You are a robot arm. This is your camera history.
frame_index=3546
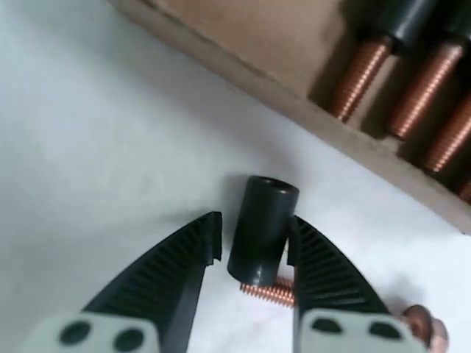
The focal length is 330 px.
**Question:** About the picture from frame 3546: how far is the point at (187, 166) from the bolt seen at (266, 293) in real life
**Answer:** 5.4 centimeters.

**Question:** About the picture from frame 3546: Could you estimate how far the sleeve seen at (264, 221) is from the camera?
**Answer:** 10.7 centimeters.

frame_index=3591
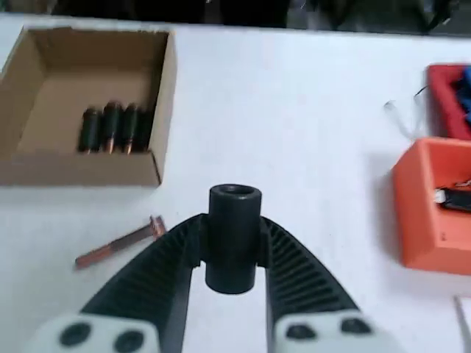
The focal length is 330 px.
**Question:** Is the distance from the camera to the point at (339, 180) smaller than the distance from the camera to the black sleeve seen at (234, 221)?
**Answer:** No.

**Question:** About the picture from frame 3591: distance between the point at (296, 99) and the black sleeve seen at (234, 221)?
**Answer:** 27.2 centimeters.

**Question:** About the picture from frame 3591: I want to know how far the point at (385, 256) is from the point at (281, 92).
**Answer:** 20.1 centimeters.

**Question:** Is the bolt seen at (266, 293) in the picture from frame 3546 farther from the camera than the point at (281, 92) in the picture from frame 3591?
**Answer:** No.

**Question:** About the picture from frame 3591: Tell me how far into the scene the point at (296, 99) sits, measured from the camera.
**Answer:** 36.7 centimeters.

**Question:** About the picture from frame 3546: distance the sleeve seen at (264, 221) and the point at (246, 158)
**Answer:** 2.3 centimeters.

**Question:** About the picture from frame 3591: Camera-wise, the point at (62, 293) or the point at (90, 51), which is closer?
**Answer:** The point at (62, 293).

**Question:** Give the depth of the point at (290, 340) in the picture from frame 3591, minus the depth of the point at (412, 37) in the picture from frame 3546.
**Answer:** -2.7 centimeters.

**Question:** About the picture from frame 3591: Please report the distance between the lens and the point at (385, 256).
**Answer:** 28.2 centimeters.

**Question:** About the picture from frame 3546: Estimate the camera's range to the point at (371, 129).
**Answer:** 11.5 centimeters.

